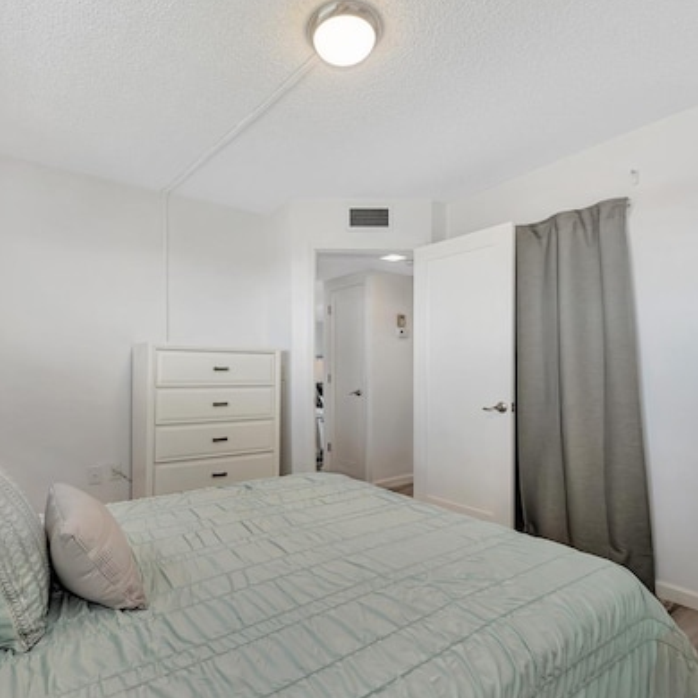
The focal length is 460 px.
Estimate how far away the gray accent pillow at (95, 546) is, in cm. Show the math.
Endpoints: (63, 483), (114, 609)
Real span ≈ 28.8 cm
Span in the image = √((114 − 63)² + (609 − 483)²) = 136 px
Distance from the camera = focal length × real span ÷ span in the image = 460 × 28.8 ÷ 136 = 97.4 cm
